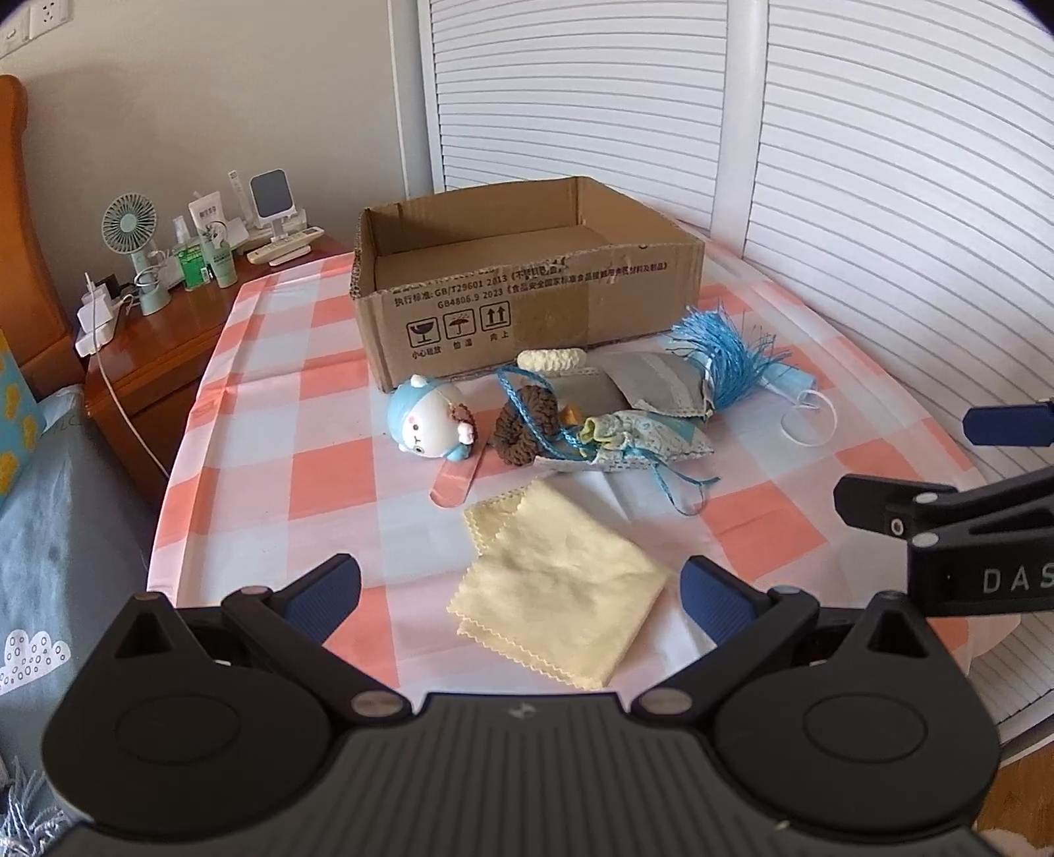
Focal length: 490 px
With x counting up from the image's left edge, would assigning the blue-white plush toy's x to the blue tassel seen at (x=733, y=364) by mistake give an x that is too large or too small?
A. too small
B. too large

A

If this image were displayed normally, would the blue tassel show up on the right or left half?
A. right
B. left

A

